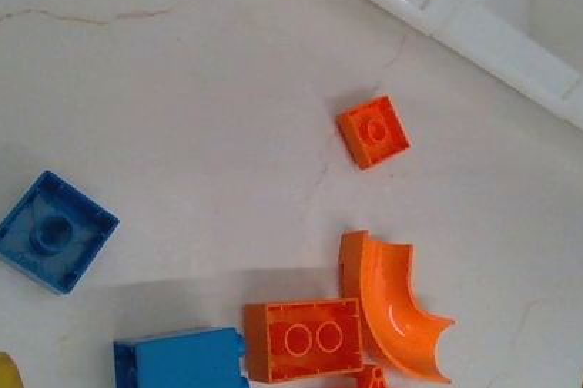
Tapping the blue brick at (x=181, y=381) on its right side as the camera sees it: will that move the blue brick at (x=181, y=381) away from the orange arch?
a) no
b) yes
Answer:
b
Suppose two copies of the orange arch slid sideways at the same speed in opposite directions. Which way, left or right, is the one that exits the photo last going?
a) right
b) left
Answer:
b
If a finger tracing straight across the picture must touch the blue brick at (x=181, y=381) before the orange brick at (x=305, y=340), does it start from the right or left?
a) left
b) right
Answer:
a
